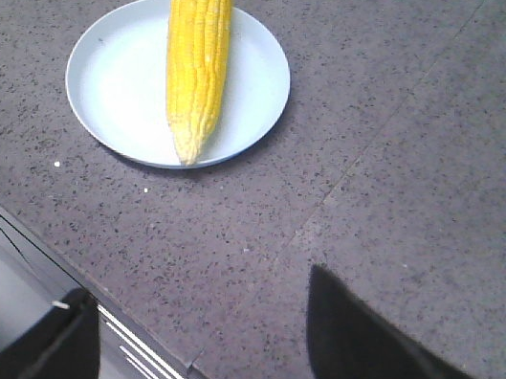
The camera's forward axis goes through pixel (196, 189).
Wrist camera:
Operator: Where in 3D space is the corn, relative to the camera? Use the camera axes x right, y down, z forward and give the answer in mm.
Robot: [3, -145, 371]
